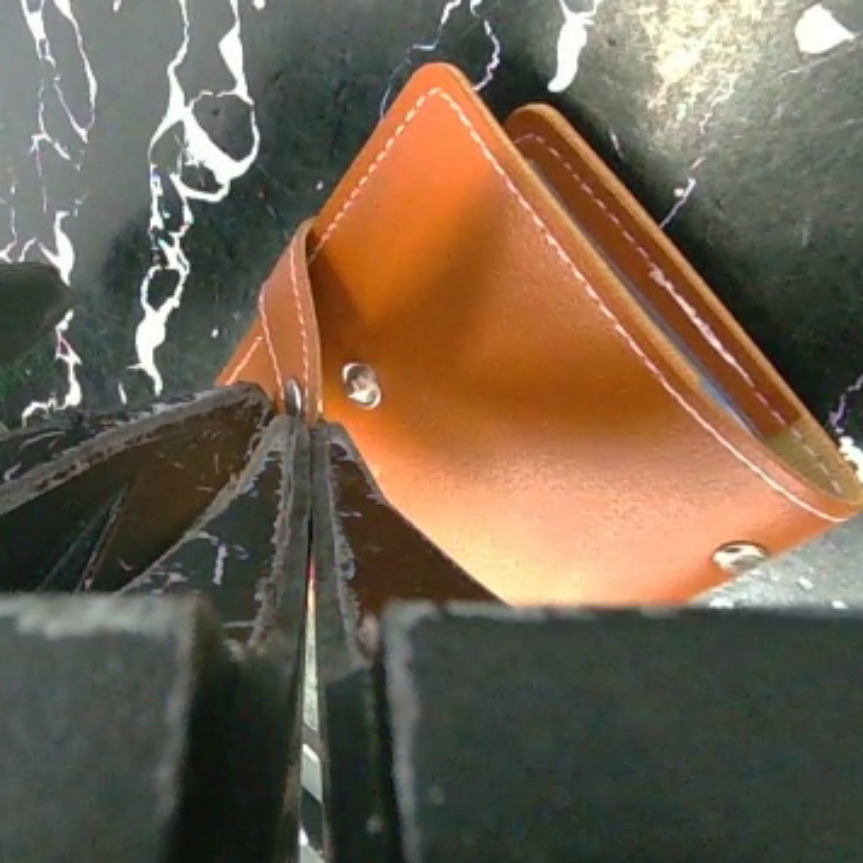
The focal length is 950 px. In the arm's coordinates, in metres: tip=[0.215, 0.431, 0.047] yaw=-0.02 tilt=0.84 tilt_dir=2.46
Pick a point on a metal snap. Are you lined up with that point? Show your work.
Metal snap: pixel (359, 386)
Where the gripper would land if lowered straight down: (358, 423)
Gap right in the picture ≈ 0.001 m
Gap up in the picture ≈ 0.006 m
Picture right, in the arm's axes = (cos(yaw), sin(yaw)) = (cos(-0.02), sin(-0.02)) = (1.000, -0.020)
Picture up, in the arm's axes = (-sin(yaw), cos(yaw)) = (0.020, 1.000)
Move = gap right · picture right + gap up · picture up = 0.001 · (1.000, -0.020) + 0.006 · (0.020, 1.000) = (0.001, 0.006) m
Goal = tip + move = (0.215, 0.431) + (0.001, 0.006) = (0.216, 0.437) m
Distance to move = √(0.001² + 0.006²) = 0.006 m
Lined up (within 0.02 m)? 0.006 < 0.02, so yes
